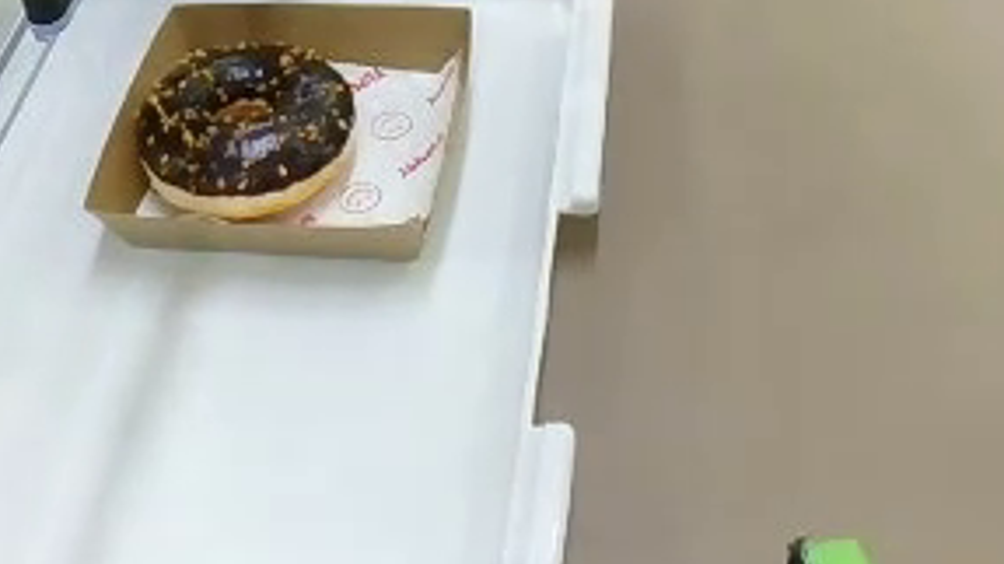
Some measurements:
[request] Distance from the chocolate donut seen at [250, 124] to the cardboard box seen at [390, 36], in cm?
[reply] 8.4 cm.
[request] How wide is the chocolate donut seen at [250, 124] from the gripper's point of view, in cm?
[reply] 9.0 cm.
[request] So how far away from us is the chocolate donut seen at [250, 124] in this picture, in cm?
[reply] 52.5 cm.
